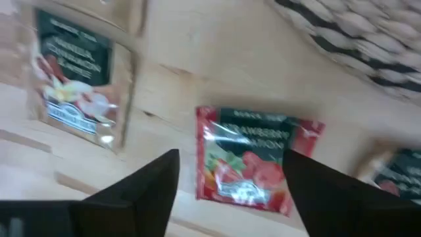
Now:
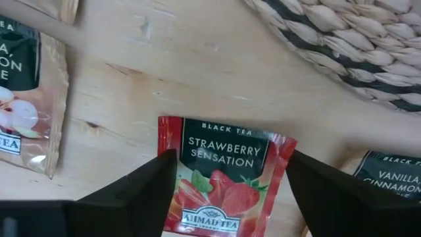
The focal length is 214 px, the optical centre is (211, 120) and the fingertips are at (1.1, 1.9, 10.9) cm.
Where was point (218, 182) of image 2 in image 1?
[250, 161]
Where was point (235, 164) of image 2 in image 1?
[265, 145]
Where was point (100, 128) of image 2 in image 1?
[155, 116]
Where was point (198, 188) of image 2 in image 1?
[233, 166]
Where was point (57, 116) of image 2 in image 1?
[122, 106]
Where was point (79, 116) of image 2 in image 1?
[139, 107]
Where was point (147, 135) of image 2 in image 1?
[191, 122]
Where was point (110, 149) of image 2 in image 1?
[161, 133]
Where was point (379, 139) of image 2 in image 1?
[410, 137]
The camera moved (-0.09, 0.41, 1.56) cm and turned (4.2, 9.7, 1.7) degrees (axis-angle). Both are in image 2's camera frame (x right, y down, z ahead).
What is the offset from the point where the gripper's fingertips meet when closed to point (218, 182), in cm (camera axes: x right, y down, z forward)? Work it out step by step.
Same point in image 1: (250, 161)
Lens distortion: small
Corrected for the turn = (250, 161) rotated by (-4.2, -9.7, -1.7) degrees = (215, 176)
Disparity in y = 176 − 182 = -6 px, too small to triangulate
Estimated depth ≈ 9.6 cm
Right of the camera = (x − centre x) × depth ÷ focal length = (218 − 211) × 9.6 ÷ 214 = 0.3 cm
Down from the camera = (y − centre y) × depth ÷ focal length = (182 − 120) × 9.6 ÷ 214 = 2.8 cm
Offset = (right, down, depth) − fingertips = (0.3, 2.8, 9.6) − (1.1, 1.9, 10.9) = (-0.8, 0.9, -1.3) cm
Between the fingers? yes
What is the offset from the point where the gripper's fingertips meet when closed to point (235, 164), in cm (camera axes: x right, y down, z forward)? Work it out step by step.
Same point in image 1: (265, 145)
Lens distortion: small
Corrected for the turn = (265, 145) rotated by (-4.2, -9.7, -1.7) degrees = (229, 159)
Disparity in x = 229 − 235 = -6 px, too small to triangulate
Estimated depth ≈ 9.2 cm
Right of the camera = (x − centre x) × depth ÷ focal length = (235 − 211) × 9.2 ÷ 214 = 1.0 cm
Down from the camera = (y − centre y) × depth ÷ focal length = (164 − 120) × 9.2 ÷ 214 = 1.9 cm
Offset = (right, down, depth) − fingertips = (1.0, 1.9, 9.2) − (1.1, 1.9, 10.9) = (-0.1, 0.0, -1.7) cm
Between the fingers? yes
